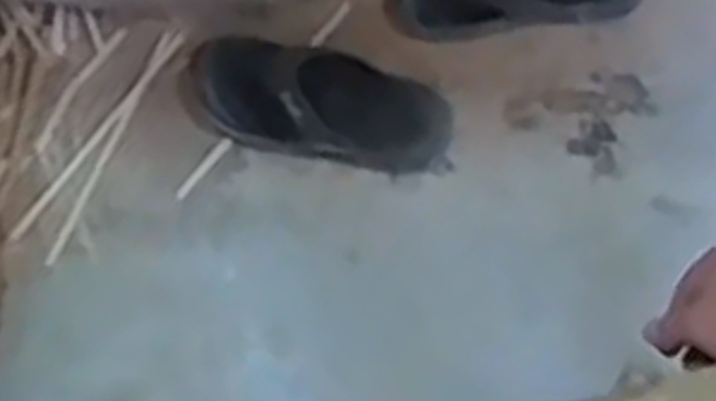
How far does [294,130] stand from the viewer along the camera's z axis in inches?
59.83

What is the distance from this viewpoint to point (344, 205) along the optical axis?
1539 mm

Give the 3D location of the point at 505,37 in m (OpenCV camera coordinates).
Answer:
(0.168, -0.185, 1.570)

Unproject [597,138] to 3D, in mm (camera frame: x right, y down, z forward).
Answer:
(268, -70, 1552)

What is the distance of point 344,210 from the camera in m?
1.538

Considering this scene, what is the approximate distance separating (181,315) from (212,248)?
80 millimetres

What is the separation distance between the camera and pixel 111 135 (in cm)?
160.1

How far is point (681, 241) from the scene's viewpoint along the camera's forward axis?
1.516 m

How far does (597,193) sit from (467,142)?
0.154 metres

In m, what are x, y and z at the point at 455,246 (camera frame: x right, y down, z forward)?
(0.106, 0.050, 1.526)

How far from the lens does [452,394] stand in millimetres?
1488

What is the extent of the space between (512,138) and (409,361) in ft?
0.898

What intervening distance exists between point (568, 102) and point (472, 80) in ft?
0.365

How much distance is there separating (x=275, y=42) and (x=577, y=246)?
41.0cm

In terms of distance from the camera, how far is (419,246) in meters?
1.527

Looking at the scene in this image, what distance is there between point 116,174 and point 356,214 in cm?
26.7

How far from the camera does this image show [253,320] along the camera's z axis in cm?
151.8

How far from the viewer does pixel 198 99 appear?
5.098ft
